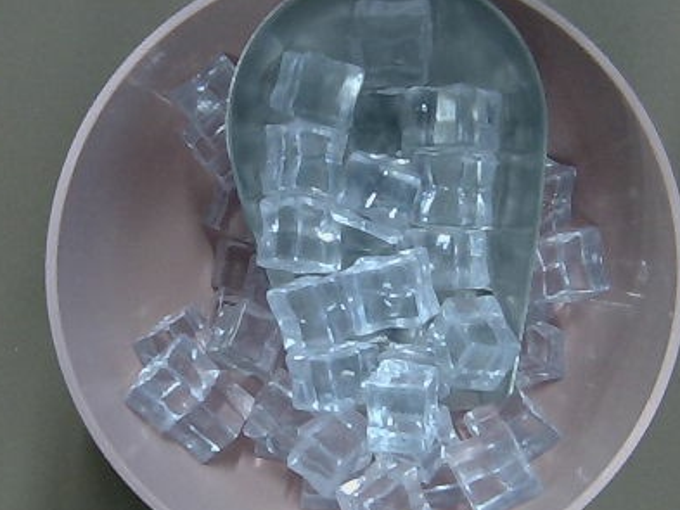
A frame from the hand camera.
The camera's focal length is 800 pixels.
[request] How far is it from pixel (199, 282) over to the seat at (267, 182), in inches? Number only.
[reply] not in view
[request] What distance is pixel (151, 267) from the camera at, in inches? Number only.
[reply] 12.1
[request] Locate a pink ice bowl with one point.
[reply] (369, 270)
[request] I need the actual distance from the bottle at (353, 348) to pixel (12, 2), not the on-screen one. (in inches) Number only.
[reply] not in the image
[request] How far from the camera would you say pixel (296, 344) is, in inches? Number only.
[reply] 10.4
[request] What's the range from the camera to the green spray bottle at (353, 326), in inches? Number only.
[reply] not visible
